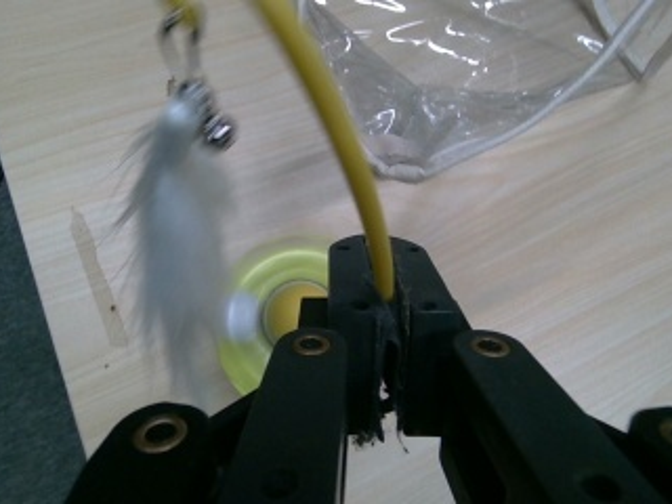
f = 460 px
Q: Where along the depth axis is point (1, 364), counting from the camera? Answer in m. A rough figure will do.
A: ~0.81 m
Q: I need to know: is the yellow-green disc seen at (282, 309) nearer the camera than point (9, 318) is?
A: yes
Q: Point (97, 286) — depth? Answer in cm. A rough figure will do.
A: ~26 cm
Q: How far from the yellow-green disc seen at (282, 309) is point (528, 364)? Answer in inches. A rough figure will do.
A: ~8 in
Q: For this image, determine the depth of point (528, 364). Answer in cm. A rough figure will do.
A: ~7 cm
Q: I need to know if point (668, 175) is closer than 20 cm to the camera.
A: no
